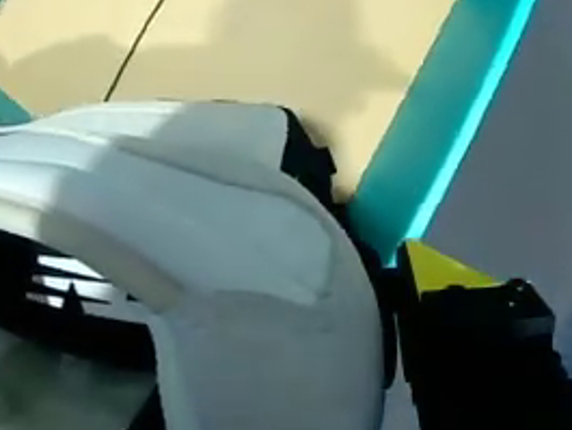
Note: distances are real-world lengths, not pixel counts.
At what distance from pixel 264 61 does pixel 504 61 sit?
0.617 ft

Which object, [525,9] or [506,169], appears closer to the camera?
[525,9]

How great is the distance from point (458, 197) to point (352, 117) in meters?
0.12

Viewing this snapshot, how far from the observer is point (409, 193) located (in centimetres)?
26.0

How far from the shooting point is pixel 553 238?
0.40 metres

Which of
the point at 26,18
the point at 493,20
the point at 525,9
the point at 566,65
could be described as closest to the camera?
the point at 525,9

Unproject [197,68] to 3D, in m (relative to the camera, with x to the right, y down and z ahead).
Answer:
(-0.071, -0.111, 0.341)

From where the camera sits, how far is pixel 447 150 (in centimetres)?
23.4

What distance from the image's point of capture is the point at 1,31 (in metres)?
0.33

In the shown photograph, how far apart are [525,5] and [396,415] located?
38.8cm

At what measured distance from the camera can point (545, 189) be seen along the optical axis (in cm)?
38.4

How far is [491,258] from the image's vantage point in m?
0.40

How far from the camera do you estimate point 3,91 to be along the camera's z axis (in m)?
0.34

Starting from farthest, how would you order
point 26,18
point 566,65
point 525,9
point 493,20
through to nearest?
point 566,65 → point 26,18 → point 493,20 → point 525,9

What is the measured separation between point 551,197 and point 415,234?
0.774 feet

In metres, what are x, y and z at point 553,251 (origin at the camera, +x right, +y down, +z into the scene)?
(0.257, 0.051, 0.399)

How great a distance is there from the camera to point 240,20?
33.4 centimetres

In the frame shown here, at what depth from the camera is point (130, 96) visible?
345mm

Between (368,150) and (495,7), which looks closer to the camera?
(495,7)

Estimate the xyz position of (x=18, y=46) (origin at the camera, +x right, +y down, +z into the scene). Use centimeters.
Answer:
(-23.8, -12.3, 33.1)

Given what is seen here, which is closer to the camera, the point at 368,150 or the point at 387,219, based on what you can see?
the point at 387,219

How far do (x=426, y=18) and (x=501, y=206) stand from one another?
0.18m

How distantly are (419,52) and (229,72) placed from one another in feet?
0.51
